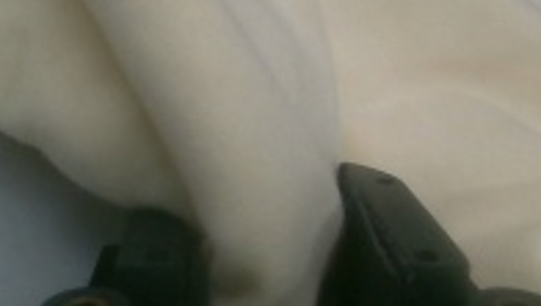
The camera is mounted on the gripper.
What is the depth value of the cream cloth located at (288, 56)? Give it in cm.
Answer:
From the lens, the cream cloth located at (288, 56) is about 10.2 cm away.
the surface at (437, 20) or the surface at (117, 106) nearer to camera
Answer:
Between the surface at (437, 20) and the surface at (117, 106), the lens is nearest to the surface at (117, 106).
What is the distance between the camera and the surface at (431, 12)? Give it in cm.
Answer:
The distance between the camera and the surface at (431, 12) comes out to 12.7 cm.
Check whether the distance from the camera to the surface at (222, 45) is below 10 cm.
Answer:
yes
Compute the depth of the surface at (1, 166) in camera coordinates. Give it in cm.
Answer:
The z-distance from the camera to the surface at (1, 166) is 8.0 cm.
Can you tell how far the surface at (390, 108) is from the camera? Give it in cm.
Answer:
From the lens, the surface at (390, 108) is about 11.8 cm away.
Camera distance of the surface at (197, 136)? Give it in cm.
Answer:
The distance between the camera and the surface at (197, 136) comes out to 7.7 cm.
